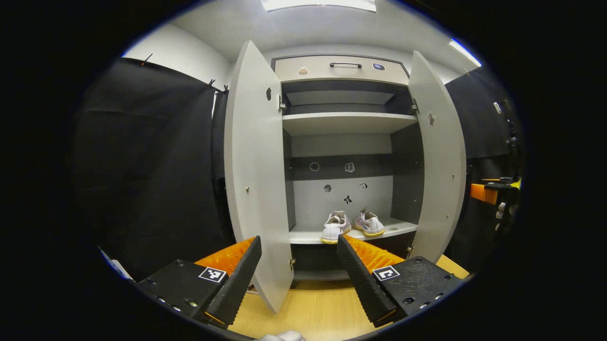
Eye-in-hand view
The Euclidean distance from the shoes at 371,224 to the surface at 397,110 measures 52.4 cm.
From the lens, the shoes at 371,224 is about 40.5 cm away.
From the viewpoint of this photo, the surface at 397,110 is 49.9 cm away.
Between the surface at 378,224 and the surface at 387,183, the greater distance from the camera belongs to the surface at 387,183.
Relative to the camera, the surface at 389,220 sits at a depth of 56.8 cm.
From the camera's viewpoint, the farther of the surface at 343,93 and the surface at 389,85 is the surface at 343,93.
